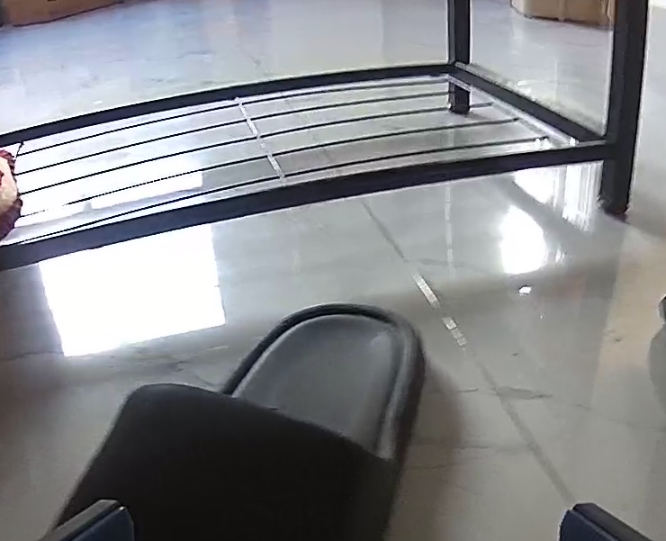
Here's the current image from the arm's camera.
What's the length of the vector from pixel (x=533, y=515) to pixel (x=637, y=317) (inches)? approx. 7.0 inches
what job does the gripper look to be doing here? probably picking up or moving footwear
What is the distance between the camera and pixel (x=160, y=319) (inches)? approx. 16.2 inches
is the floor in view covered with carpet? No, it's a shiny, light-colored hard floor.
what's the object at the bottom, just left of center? a black slide sandal
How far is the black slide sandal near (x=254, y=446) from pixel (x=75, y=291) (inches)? approx. 11.2 inches
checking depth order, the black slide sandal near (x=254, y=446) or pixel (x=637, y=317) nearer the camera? the black slide sandal near (x=254, y=446)
